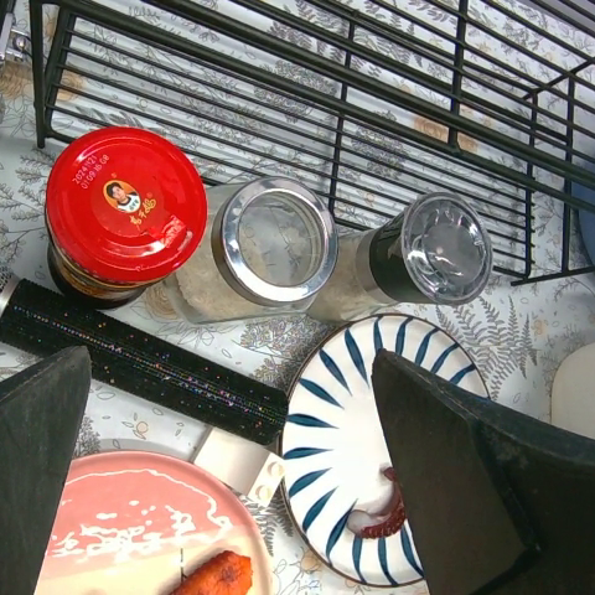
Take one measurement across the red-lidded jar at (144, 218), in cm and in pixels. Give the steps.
True size ~ 6.4 cm
Edges: (46, 218), (205, 218)
Size in pixels = 205 - 46 = 159 px
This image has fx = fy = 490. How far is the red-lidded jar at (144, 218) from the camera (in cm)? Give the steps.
Depth = focal length * true size / size in pixels = 490 * 6.4 / 159 = 19.7 cm
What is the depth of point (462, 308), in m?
0.43
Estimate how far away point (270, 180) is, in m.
0.26
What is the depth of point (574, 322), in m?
0.48
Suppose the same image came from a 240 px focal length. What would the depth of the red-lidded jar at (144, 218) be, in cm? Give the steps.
Depth = focal length * true size / size in pixels = 240 * 6.4 / 159 = 9.7 cm
